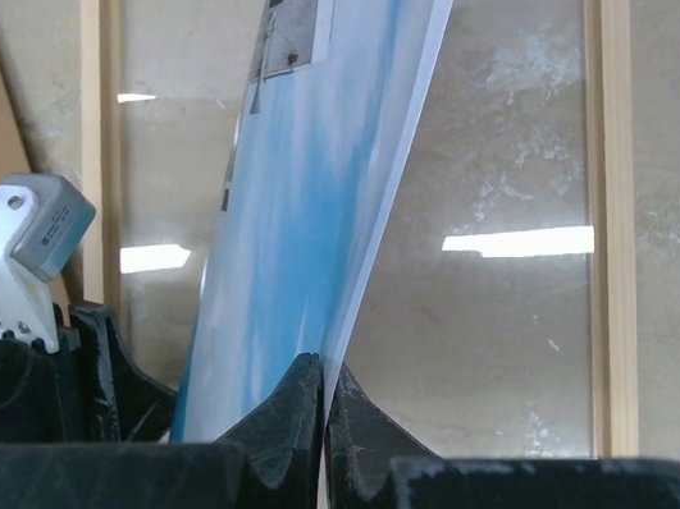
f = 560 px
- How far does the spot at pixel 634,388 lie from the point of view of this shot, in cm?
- Its depth is about 32.0 cm.
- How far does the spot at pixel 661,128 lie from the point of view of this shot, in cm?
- Its depth is about 32.2 cm.
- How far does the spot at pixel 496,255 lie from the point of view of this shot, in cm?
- Its depth is about 33.6 cm.
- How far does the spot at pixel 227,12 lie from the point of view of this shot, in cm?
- Its depth is about 36.9 cm.
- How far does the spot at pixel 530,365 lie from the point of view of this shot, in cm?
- Its depth is about 33.1 cm.
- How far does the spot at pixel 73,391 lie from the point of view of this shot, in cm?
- Its depth is about 25.5 cm.
